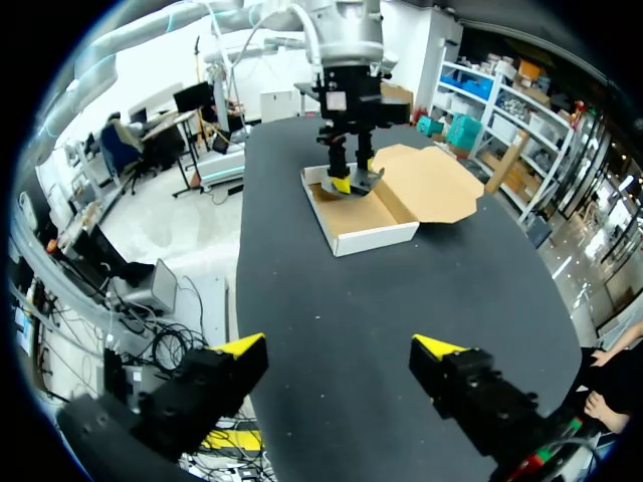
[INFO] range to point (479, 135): 1.99 metres
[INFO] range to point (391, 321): 0.26 metres
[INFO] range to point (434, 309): 0.28 metres
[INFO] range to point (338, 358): 0.23 metres
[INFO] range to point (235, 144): 1.55 metres
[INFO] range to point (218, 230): 1.35 metres
